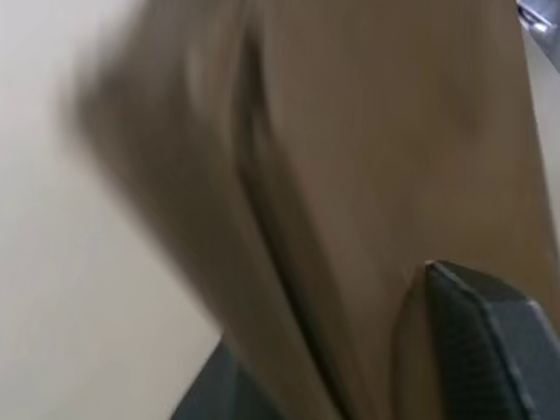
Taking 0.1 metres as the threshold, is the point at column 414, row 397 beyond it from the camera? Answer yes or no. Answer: No.
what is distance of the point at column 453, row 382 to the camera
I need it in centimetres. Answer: 7.6 centimetres.
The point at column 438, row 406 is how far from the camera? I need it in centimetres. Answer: 7.9 centimetres.
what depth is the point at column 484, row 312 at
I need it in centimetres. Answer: 7.1 centimetres.
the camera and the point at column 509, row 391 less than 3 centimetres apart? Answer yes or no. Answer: No.
